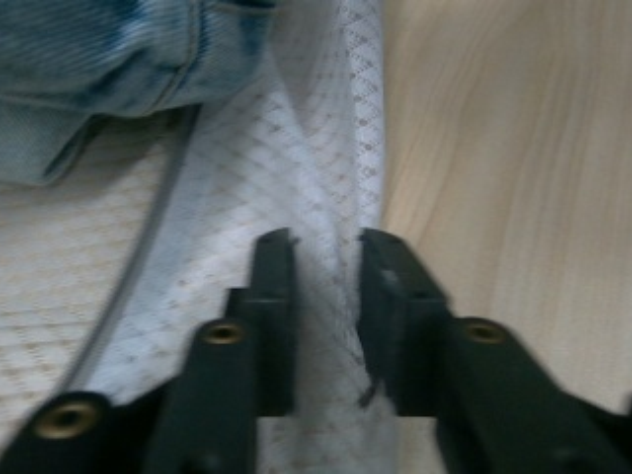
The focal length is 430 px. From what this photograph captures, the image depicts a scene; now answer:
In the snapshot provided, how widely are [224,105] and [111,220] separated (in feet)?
0.153

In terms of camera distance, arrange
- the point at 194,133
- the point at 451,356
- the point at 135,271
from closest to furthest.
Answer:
the point at 451,356
the point at 135,271
the point at 194,133

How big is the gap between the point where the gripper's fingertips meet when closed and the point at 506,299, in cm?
4.8

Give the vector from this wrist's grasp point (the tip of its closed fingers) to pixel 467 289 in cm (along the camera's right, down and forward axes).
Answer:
(3.7, 0.7, 0.4)

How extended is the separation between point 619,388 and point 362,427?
69mm

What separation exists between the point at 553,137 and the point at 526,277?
0.050 m

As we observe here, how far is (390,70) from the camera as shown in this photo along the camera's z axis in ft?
0.485

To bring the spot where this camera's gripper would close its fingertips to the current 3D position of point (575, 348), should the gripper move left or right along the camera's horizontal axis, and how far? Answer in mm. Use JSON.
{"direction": "right", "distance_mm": 63}

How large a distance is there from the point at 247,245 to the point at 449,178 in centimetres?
6.7

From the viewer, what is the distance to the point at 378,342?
3.25 inches

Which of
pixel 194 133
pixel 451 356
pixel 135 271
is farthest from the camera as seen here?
pixel 194 133

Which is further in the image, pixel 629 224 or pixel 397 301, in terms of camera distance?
pixel 629 224

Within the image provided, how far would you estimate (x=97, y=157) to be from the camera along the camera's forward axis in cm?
12.4

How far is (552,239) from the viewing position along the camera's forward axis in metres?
0.125

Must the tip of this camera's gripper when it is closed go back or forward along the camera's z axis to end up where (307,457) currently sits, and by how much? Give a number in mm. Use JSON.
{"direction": "back", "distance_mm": 30}

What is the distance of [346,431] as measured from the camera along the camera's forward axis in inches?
3.35

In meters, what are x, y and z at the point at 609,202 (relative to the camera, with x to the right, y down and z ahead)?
(0.086, -0.010, 0.130)

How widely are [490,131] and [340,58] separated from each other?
53 millimetres

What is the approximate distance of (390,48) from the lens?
0.500 ft

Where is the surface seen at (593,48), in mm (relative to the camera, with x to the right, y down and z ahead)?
(97, -66, 155)

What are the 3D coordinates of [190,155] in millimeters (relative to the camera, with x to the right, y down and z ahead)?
(-37, -24, 123)

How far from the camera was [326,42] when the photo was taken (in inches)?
5.30

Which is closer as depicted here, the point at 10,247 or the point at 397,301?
the point at 397,301

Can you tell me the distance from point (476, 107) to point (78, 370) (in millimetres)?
137

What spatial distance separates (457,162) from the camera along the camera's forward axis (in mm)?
134

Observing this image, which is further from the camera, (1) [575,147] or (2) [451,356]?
(1) [575,147]

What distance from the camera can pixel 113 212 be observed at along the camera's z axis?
114 millimetres
